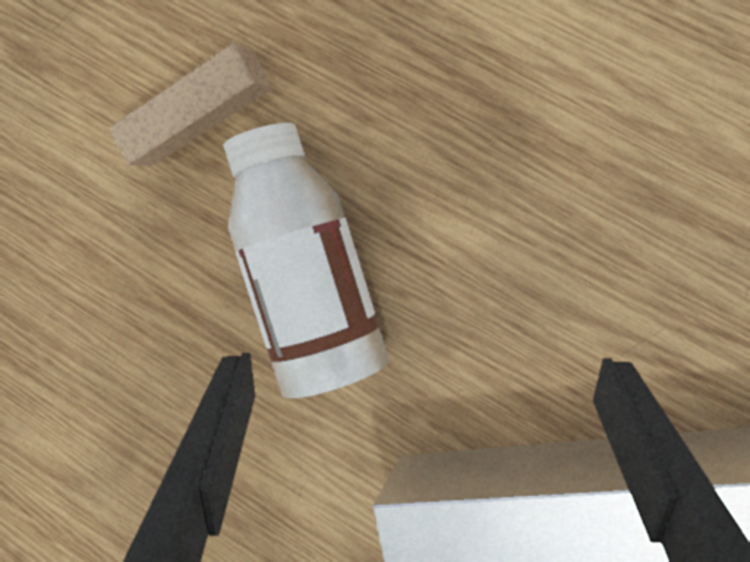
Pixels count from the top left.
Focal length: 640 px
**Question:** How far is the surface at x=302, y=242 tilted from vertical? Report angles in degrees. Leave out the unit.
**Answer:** 59

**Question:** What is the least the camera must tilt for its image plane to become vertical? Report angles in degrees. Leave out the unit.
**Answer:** 72

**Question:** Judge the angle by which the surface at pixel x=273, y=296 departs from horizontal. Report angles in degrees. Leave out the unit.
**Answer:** 13

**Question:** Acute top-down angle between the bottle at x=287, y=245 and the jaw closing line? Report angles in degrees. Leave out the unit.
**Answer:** 72

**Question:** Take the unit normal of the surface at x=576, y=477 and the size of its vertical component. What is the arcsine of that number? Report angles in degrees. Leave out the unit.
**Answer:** 0

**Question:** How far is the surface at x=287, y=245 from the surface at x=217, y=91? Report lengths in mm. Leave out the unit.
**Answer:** 78

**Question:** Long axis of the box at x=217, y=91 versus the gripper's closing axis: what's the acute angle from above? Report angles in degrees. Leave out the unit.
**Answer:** 28

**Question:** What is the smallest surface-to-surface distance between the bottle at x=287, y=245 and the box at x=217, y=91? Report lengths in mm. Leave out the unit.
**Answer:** 19

